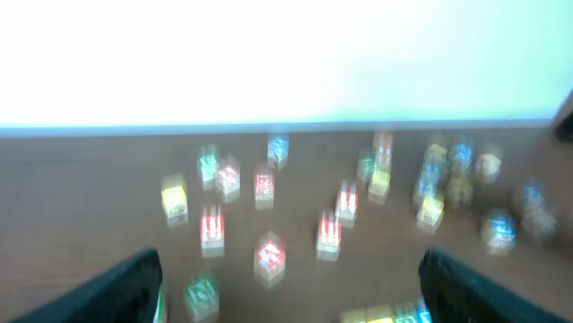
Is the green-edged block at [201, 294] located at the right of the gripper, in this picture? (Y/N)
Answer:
N
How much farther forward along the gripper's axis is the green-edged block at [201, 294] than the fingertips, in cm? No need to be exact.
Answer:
15 cm
